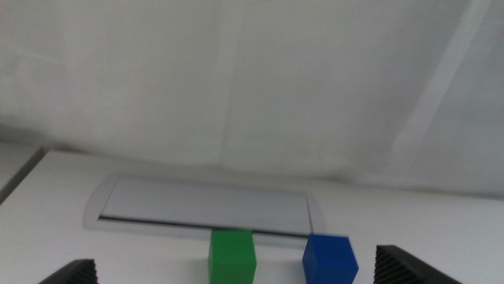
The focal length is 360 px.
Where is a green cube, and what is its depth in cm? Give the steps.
Location: (231, 255)
Edge pixels: (209, 257), (255, 257)
Size in the image = 255 - 209 = 46 px
Real size ≈ 4.9 cm
Distance from the camera = focal length × real size / size in the image = 360 × 4.9 / 46 = 38.3 cm
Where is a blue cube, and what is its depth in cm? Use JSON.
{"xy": [329, 263], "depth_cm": 39.2}
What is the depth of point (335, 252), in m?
0.407
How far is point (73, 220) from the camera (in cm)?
46.7
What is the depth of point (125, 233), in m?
0.460
